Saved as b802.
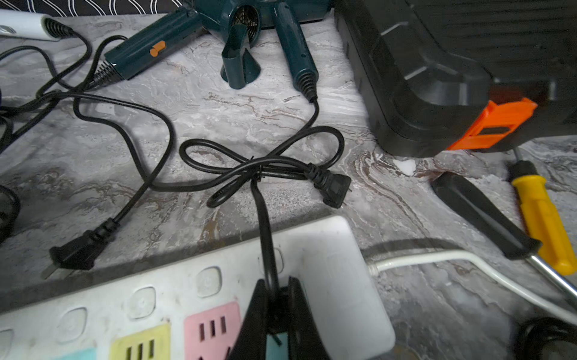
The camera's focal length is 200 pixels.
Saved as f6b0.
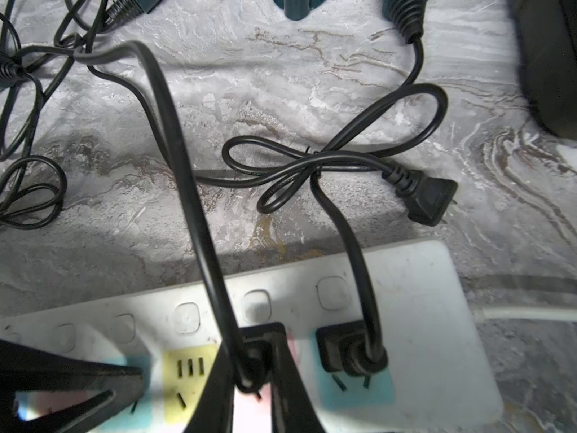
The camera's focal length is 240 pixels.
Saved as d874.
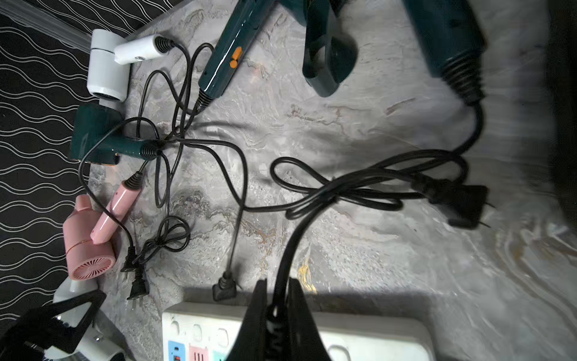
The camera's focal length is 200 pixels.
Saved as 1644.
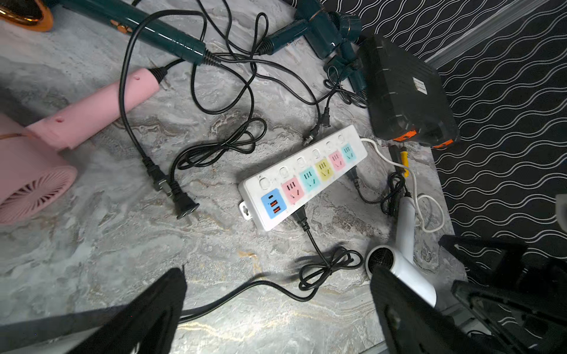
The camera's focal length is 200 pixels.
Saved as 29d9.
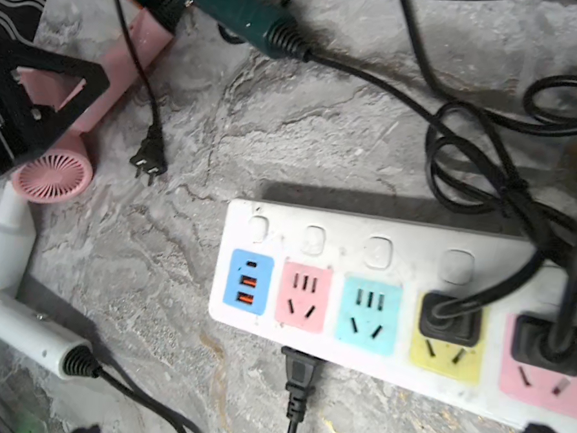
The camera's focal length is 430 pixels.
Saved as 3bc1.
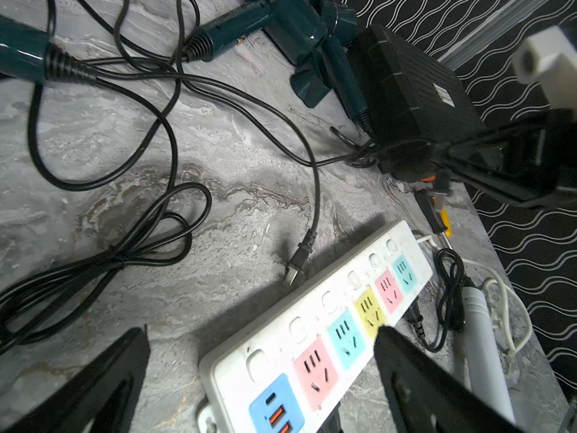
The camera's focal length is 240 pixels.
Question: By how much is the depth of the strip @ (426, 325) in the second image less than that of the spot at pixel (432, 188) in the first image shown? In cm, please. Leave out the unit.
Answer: 5.8

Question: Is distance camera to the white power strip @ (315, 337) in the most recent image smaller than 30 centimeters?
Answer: yes

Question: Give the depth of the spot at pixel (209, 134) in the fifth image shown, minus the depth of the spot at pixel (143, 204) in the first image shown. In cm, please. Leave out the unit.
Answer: 17.7

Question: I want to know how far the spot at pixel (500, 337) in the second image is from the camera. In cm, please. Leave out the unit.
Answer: 15.3

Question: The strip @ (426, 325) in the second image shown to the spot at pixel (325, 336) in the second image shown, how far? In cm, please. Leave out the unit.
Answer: 4.8

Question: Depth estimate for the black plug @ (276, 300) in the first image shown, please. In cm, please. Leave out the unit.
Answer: 8.4

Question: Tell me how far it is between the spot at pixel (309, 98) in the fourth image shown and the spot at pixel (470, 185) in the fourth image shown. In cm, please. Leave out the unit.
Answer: 61.1

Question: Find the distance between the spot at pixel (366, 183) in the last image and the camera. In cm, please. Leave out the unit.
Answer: 37.8

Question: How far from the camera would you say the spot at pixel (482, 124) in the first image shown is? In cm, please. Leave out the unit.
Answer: 15.5

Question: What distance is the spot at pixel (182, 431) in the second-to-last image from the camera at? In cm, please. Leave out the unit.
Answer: 31.5

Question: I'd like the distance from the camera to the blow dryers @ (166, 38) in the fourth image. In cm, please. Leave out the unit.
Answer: 27.3

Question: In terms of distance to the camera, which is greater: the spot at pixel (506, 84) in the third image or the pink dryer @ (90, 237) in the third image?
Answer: pink dryer @ (90, 237) in the third image

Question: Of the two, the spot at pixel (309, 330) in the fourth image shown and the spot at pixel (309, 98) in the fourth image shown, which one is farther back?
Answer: spot at pixel (309, 98) in the fourth image shown

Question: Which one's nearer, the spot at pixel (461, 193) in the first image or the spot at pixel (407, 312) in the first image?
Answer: spot at pixel (407, 312) in the first image

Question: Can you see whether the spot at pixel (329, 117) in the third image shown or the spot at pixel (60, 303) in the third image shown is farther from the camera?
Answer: spot at pixel (60, 303) in the third image shown

